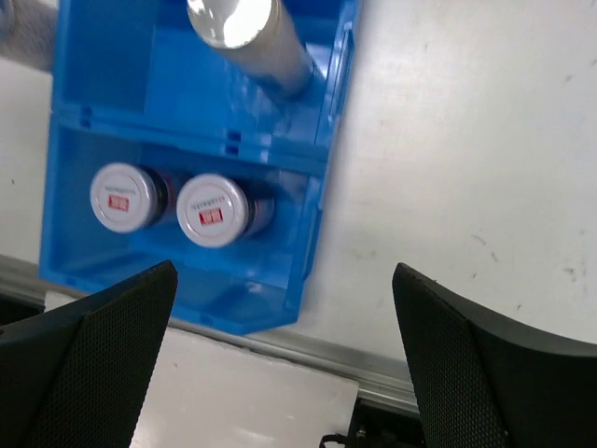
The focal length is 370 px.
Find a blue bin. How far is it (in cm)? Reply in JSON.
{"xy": [145, 97], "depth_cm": 40.6}
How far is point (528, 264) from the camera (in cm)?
34.4
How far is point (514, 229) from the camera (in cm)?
34.4
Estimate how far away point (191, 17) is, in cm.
23.2
